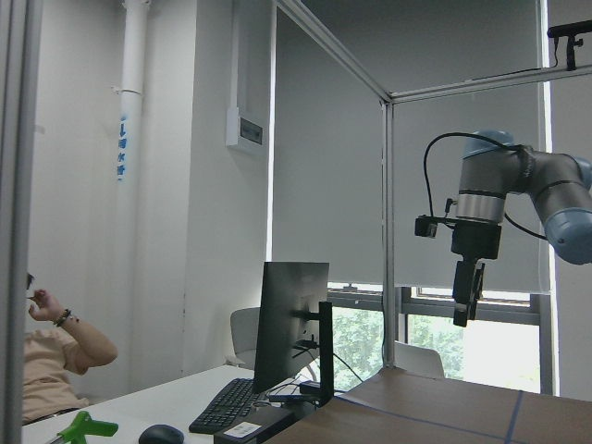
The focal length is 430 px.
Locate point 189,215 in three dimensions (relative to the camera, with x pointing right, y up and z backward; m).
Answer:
(-0.523, 0.039, -2.101)

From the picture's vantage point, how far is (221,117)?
7.652 feet

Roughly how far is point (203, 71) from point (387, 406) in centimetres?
189.3

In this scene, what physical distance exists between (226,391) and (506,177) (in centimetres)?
89.6

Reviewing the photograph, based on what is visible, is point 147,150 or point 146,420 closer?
point 146,420

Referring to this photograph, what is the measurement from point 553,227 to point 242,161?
78.16 inches

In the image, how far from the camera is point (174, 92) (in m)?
2.20

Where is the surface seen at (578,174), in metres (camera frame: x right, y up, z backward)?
(0.439, 0.077, -0.665)

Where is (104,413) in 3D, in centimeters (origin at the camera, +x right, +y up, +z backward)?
(-47.5, -47.1, -106.0)

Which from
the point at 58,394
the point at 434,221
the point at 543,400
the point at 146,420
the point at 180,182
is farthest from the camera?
the point at 180,182

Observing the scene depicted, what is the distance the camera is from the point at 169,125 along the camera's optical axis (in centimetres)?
219.7

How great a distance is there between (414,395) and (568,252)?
0.49 meters

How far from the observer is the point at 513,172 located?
0.69 metres

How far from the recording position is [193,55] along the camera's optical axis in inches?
84.97

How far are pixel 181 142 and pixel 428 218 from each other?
5.407ft

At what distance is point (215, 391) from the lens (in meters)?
1.20

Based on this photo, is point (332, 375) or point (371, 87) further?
point (371, 87)

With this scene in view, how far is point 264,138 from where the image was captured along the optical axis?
2.60m

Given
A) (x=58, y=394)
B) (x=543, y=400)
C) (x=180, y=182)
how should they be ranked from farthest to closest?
(x=180, y=182), (x=58, y=394), (x=543, y=400)

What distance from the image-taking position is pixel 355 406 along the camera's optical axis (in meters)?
0.91

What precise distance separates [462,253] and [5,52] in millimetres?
678

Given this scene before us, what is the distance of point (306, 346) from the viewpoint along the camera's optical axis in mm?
1061

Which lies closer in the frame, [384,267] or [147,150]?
[384,267]
